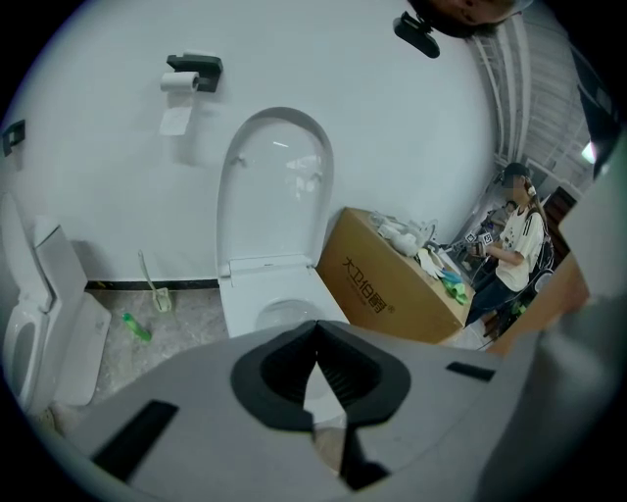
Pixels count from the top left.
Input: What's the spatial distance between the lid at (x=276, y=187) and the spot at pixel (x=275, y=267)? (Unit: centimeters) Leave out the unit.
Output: 28.0
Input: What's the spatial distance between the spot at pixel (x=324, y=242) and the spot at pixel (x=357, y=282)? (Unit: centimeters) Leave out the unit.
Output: 37.0
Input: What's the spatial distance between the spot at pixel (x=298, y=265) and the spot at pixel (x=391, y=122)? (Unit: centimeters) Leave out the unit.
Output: 86.6
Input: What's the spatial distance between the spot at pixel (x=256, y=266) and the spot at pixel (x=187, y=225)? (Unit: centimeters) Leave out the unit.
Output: 41.3
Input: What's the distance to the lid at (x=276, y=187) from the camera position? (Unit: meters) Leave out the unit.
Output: 0.435
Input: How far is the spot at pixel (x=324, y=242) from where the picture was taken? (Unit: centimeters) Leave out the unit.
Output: 100.3
